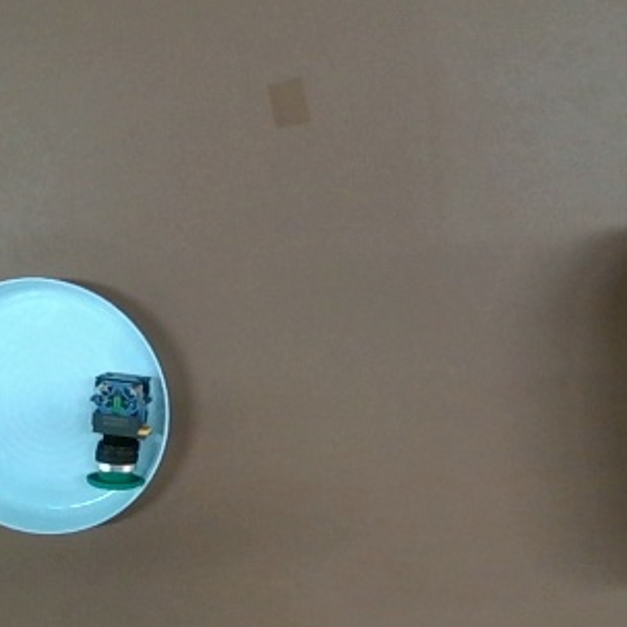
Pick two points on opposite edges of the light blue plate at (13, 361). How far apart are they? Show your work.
Real size ≈ 18.3 cm
Edge pixels: (41, 280), (41, 532)
Size in the image = 532 - 280 = 252 px
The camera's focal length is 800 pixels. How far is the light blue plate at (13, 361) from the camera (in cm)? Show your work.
Depth = focal length × real size / size in the image = 800 × 18.3 / 252 = 58.1 cm
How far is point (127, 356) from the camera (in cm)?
56.8
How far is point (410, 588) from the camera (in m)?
0.585
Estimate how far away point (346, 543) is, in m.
0.583
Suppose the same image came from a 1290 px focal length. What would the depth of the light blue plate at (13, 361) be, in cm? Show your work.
Depth = focal length × real size / size in the image = 1290 × 18.3 / 252 = 93.7 cm
